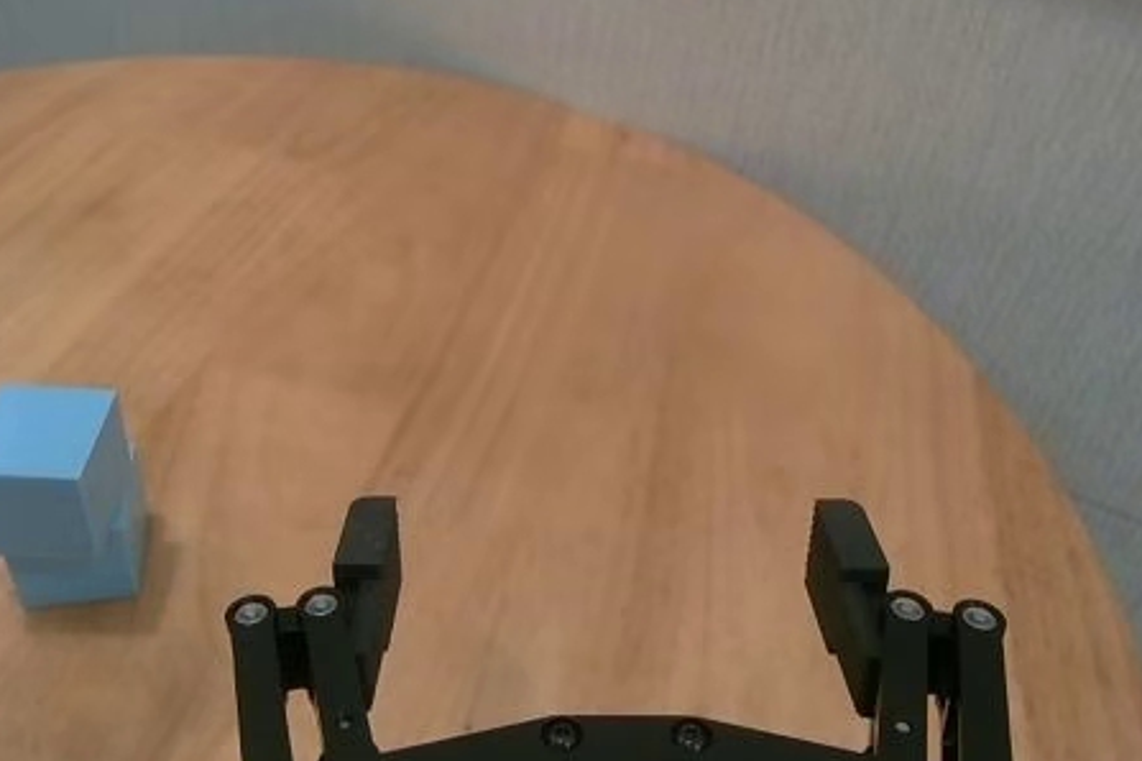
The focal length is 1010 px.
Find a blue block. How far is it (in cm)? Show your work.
Pixel: (42, 471)
Edge pixels: (42, 386), (42, 555)
Size in the image = 555 - 386 = 169 px
True size ~ 4.2 cm
Distance from the camera = focal length * true size / size in the image = 1010 * 4.2 / 169 = 25.1 cm
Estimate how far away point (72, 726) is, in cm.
24.6
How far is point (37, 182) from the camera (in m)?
0.43
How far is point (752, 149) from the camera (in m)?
0.50
